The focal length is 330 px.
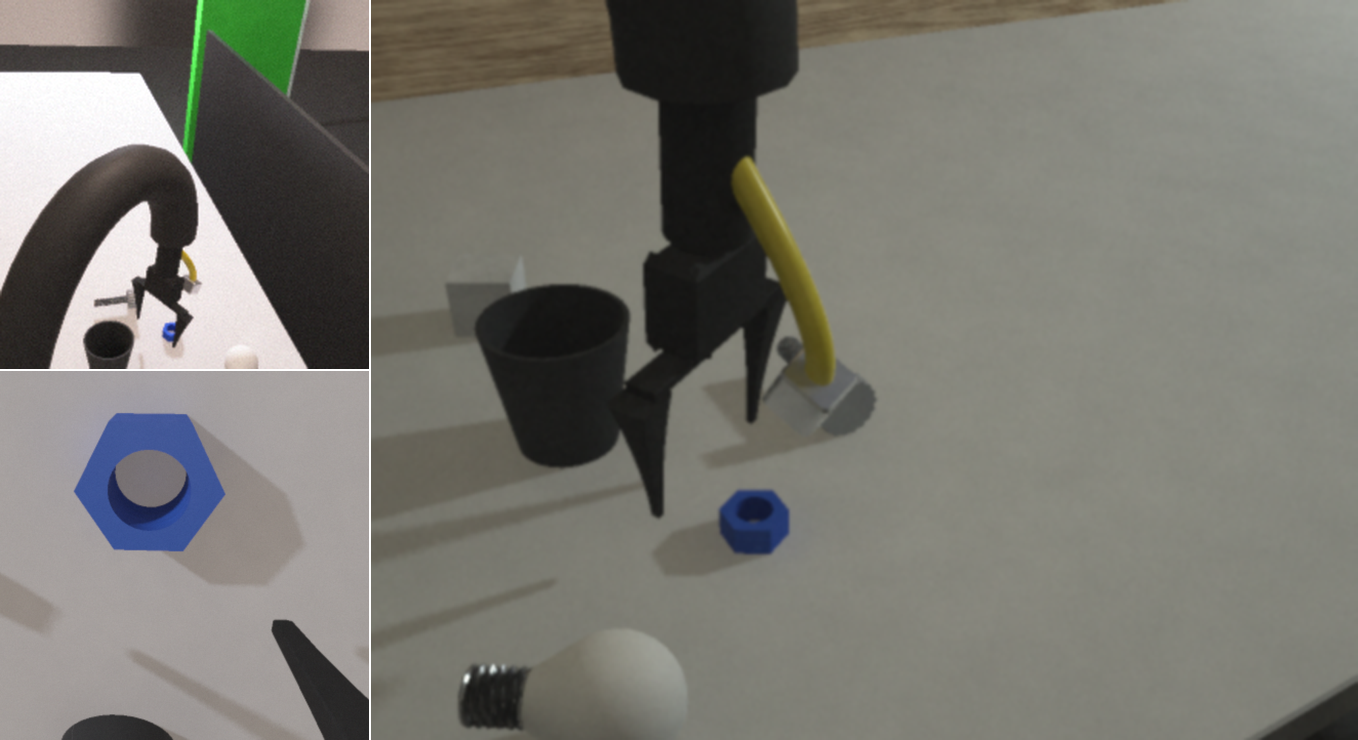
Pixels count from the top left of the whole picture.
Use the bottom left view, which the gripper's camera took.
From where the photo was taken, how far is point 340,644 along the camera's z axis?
0.434 ft

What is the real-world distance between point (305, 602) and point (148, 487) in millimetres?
69

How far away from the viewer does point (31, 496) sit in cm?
9.5

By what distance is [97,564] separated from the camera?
108mm

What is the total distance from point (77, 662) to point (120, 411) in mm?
96

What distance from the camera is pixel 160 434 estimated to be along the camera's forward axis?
0.073 m

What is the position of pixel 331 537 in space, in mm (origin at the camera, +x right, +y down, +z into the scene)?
(45, -6, 109)

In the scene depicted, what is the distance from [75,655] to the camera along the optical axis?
128 mm

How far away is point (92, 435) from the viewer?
0.289ft

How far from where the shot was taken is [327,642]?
0.132m

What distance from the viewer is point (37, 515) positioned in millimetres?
98

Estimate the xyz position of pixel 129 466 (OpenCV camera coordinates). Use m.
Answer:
(-0.016, -0.025, 0.093)

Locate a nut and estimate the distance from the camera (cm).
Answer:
[141, 519], 9.0 cm
